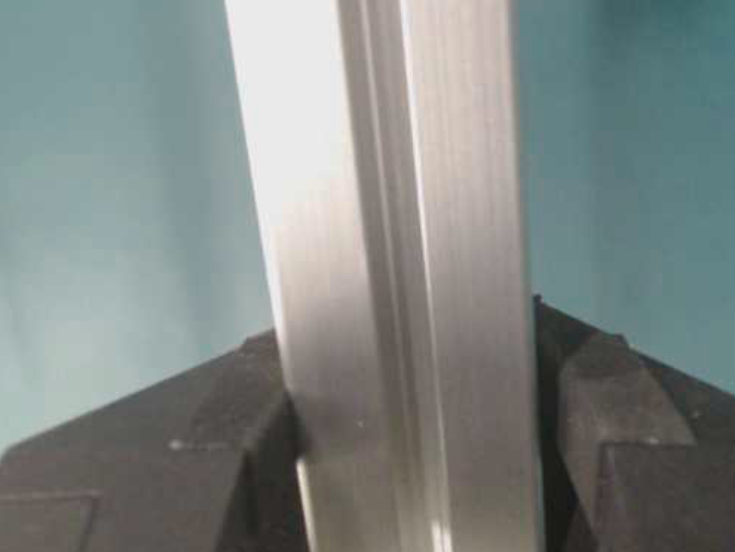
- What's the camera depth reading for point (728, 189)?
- ~368 mm
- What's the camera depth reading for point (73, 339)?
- ~394 mm
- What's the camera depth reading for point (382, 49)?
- ~107 mm
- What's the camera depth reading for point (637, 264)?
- ~380 mm
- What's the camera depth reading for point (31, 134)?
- ~366 mm
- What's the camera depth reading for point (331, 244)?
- ~111 mm
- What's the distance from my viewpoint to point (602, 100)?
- ~360 mm
